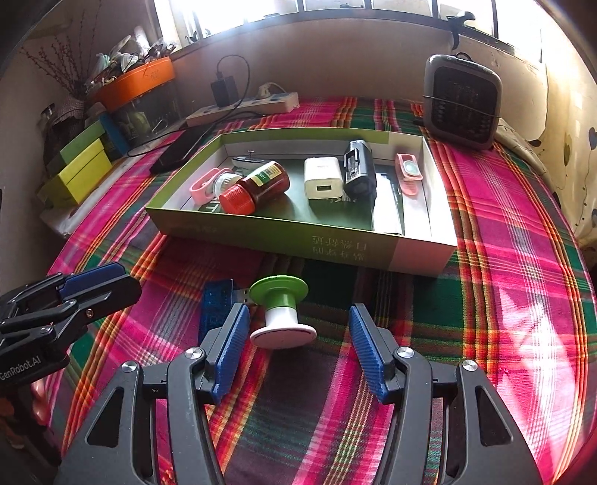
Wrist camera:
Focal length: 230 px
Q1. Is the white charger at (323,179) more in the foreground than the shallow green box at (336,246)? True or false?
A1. False.

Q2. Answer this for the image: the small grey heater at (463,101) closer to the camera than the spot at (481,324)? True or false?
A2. False.

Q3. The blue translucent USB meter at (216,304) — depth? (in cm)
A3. Approx. 13.2 centimeters.

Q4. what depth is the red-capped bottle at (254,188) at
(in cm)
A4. Approx. 17.4 centimeters.

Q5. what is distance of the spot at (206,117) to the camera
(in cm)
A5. Approx. 41.8 centimeters.

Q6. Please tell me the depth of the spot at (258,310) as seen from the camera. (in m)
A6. Approx. 0.142 meters.

